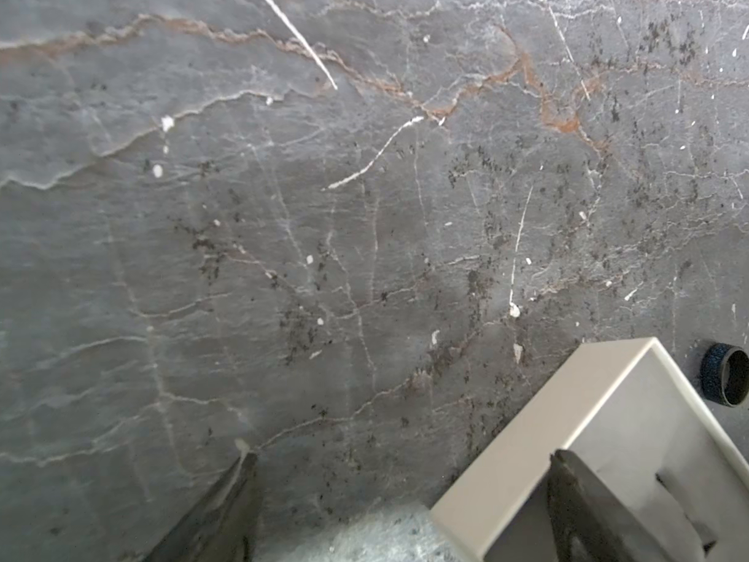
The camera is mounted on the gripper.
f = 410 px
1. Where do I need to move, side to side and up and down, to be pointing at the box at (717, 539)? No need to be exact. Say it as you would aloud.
Nine centimetres to the right and three centimetres down
